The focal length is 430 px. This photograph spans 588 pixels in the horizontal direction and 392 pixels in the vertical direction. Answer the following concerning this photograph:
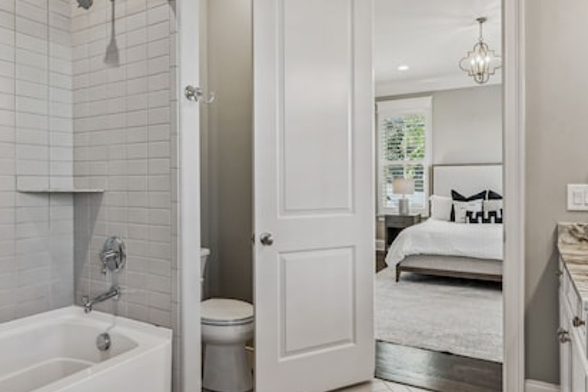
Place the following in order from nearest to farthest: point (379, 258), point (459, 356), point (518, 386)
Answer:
point (518, 386)
point (459, 356)
point (379, 258)

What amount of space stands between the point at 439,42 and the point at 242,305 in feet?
13.0

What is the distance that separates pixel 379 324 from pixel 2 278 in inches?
102

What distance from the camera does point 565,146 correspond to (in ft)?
6.55

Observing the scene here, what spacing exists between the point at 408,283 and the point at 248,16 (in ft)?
11.0

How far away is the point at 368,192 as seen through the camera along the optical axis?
2.51 meters

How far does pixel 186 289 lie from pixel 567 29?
7.05 ft

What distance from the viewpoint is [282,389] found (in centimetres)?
225

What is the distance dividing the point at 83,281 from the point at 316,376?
1.38 meters

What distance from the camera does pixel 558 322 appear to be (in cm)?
197

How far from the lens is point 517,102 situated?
208 cm

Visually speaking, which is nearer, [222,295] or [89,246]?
[89,246]

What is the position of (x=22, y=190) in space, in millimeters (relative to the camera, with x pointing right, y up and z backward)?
(-1362, 24, -2298)

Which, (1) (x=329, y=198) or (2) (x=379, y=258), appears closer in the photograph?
(1) (x=329, y=198)

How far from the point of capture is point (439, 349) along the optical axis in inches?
116

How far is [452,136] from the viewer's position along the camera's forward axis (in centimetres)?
677

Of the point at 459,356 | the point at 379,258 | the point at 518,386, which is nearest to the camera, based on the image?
the point at 518,386

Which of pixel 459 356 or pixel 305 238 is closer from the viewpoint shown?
pixel 305 238

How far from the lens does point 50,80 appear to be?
242 centimetres

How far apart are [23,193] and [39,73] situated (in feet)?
2.07

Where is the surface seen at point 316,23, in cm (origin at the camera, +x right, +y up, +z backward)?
(13, 93, -236)

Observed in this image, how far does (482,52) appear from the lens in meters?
4.36

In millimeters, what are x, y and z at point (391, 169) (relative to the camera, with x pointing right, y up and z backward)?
(1676, 448, -7306)
